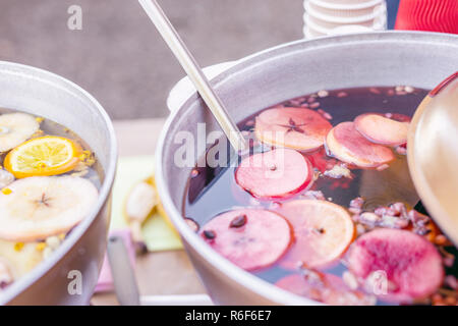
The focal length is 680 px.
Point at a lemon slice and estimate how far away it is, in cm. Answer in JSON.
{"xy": [43, 157], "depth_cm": 56.0}
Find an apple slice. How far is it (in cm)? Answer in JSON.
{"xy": [397, 264], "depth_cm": 46.2}
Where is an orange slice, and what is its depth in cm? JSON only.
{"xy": [317, 232], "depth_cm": 49.5}
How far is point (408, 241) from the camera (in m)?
0.479
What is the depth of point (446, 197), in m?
0.416
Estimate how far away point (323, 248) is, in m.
0.483
